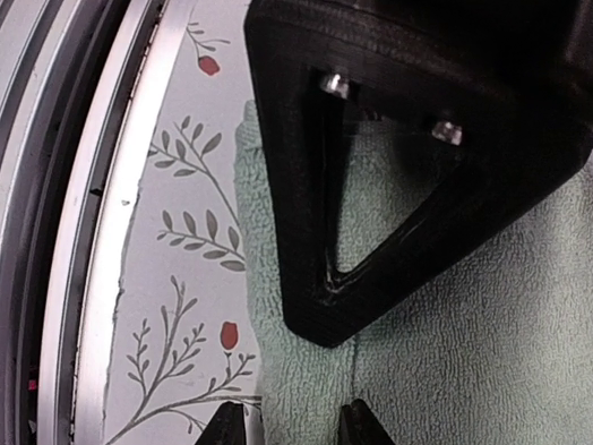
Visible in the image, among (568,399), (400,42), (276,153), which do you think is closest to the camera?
(400,42)

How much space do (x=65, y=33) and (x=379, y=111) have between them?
0.413 ft

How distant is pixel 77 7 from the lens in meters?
0.12

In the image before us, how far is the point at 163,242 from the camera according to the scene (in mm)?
113

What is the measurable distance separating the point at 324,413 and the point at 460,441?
0.05 meters

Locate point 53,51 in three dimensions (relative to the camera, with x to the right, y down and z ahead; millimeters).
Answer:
(-91, -64, 115)

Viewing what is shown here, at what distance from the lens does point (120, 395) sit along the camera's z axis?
0.11 meters

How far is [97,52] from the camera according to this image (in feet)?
0.42

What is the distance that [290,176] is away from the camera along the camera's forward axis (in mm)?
77

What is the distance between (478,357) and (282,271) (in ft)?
0.23

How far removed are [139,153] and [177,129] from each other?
14mm

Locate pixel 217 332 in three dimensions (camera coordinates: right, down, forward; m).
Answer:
(-0.024, 0.033, 0.112)

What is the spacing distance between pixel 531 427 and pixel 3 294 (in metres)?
0.19

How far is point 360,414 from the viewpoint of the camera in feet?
0.27

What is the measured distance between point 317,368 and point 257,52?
0.09 m

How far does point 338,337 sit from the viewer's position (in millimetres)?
94

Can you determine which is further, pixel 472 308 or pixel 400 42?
pixel 472 308

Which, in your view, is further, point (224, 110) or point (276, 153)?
point (224, 110)

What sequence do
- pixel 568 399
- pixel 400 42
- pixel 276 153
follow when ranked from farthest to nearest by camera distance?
pixel 568 399, pixel 276 153, pixel 400 42

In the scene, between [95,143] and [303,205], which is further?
[95,143]

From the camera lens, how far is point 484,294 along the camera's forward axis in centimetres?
11.0

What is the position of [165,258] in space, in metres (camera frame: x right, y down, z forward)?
(-0.040, 0.011, 0.113)

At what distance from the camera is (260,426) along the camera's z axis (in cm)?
11.0
